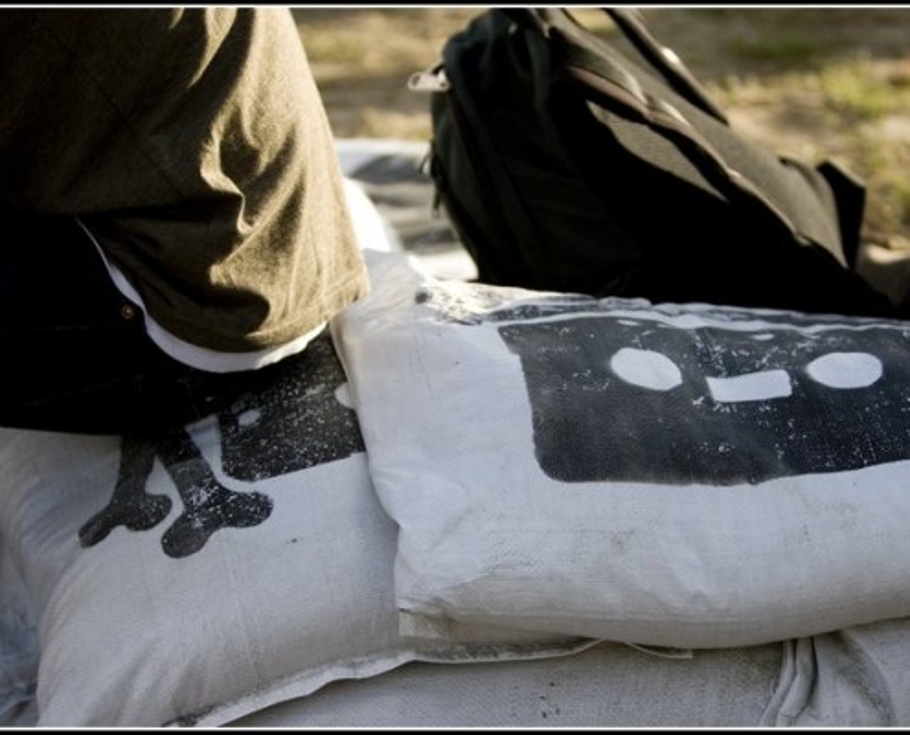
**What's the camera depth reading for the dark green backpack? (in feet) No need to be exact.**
5ft

